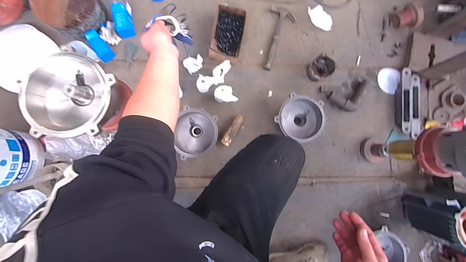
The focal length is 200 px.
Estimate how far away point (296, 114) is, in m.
0.837
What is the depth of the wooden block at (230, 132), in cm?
90.9
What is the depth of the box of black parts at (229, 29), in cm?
93.5
